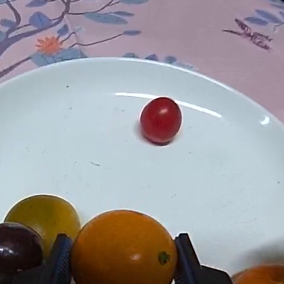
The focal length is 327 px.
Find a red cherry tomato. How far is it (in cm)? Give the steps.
Location: (161, 121)
Opposite edges: (149, 142), (171, 98)
Apparent size = √((171 − 149)² + (142 − 98)²) = 49 px
Actual size ≈ 3.4 cm
Depth = focal length × actual size ÷ apparent size = 327 × 3.4 ÷ 49 = 22.7 cm
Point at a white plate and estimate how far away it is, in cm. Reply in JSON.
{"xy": [232, 186], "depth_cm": 21.5}
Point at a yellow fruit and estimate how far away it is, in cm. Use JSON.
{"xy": [44, 218], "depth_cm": 14.2}
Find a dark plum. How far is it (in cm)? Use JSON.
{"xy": [7, 255], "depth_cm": 11.4}
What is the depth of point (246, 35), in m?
0.38
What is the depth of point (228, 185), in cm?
21.5
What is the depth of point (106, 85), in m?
0.24
